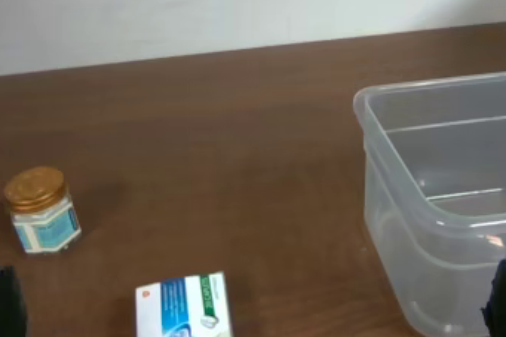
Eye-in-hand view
**Question:** How far should the end effector advance along its axis to be level with the jar @ <40, 205>? Give it in millimeters. Just the number.
**Answer:** 188

**Question:** Where is the jar @ <40, 205> left-right relative to the gripper fingers, and how far? Give it in millimeters. Just the number. Use signs: + is right.
**Answer:** -146

**Question:** Looking at the gripper, is the box @ <186, 333> off to its left or its right?
**Answer:** left

**Question:** Seen from my wrist camera, is the box @ <186, 333> above or below my line, and how far? Give it in millimeters. Just the number. Positive means down.
**Answer:** 137

**Question:** Distance from the jaw tips to the box @ <186, 333> along the approach axis? Give it in millimeters. Just the number.
**Answer:** 103

